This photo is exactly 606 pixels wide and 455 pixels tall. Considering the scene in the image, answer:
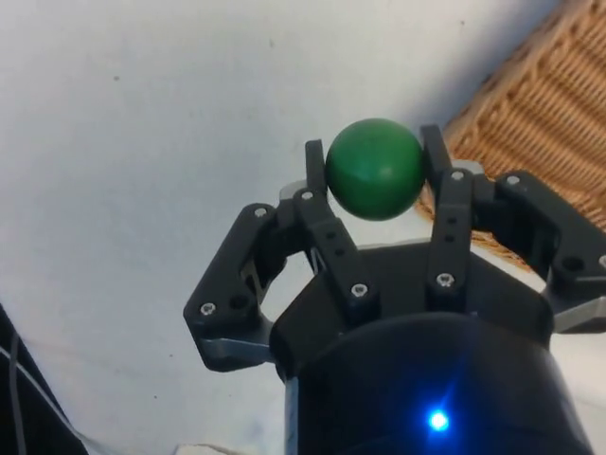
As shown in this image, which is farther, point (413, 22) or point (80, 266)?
point (80, 266)

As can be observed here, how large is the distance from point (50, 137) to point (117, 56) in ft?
0.310

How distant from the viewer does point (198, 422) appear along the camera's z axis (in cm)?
72.8

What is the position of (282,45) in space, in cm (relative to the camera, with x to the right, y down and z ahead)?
(-1.5, -13.1, 39.5)

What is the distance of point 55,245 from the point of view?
0.526m

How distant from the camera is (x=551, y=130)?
419 millimetres

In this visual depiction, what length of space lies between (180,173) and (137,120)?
54 millimetres

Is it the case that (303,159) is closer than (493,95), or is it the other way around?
(493,95)

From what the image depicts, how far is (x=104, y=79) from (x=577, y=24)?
30.7 centimetres

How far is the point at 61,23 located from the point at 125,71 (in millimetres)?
50

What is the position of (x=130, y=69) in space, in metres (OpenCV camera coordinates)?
(-0.123, -0.119, 0.410)

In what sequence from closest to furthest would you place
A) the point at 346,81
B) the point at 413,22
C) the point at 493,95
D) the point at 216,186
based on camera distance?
the point at 493,95
the point at 413,22
the point at 346,81
the point at 216,186

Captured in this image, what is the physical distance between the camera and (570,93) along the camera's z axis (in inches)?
15.71

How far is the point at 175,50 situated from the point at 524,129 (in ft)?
0.829

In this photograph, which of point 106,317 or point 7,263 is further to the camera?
point 106,317

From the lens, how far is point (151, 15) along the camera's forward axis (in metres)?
0.383

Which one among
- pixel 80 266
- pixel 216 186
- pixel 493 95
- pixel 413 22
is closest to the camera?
pixel 493 95

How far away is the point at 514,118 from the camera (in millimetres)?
410

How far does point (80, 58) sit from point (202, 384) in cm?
40.0

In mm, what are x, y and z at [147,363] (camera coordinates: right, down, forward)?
(-176, 140, 646)

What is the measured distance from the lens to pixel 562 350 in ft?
2.001

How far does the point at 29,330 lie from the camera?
0.610m

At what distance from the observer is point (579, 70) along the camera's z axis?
0.389 m
